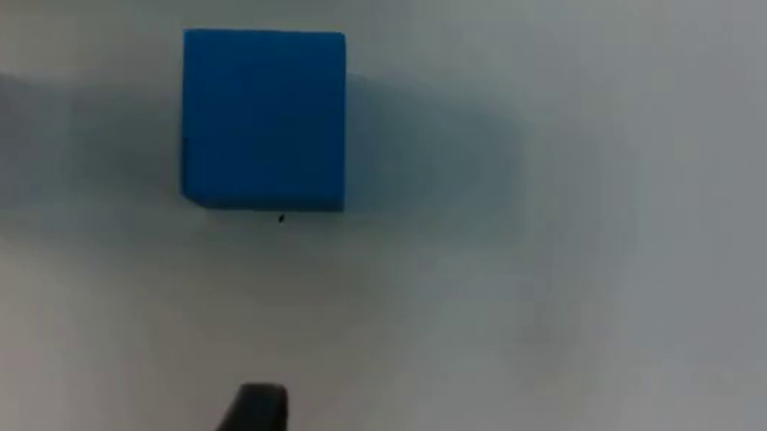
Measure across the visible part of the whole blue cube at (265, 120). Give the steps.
Physical span ≈ 4.9 cm
Edges: (182, 118), (346, 122)
Span in the image = √((346 - 182)² + (122 - 118)²) = 164 px
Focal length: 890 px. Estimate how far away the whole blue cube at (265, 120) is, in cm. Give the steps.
Depth = focal length × physical span / span in the image = 890 × 4.9 / 164 = 26.6 cm
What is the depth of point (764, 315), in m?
0.31
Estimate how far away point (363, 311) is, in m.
0.31
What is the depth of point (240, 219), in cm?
31.5
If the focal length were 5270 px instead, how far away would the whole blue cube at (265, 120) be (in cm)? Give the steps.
Depth = focal length × physical span / span in the image = 5270 × 4.9 / 164 = 157.5 cm
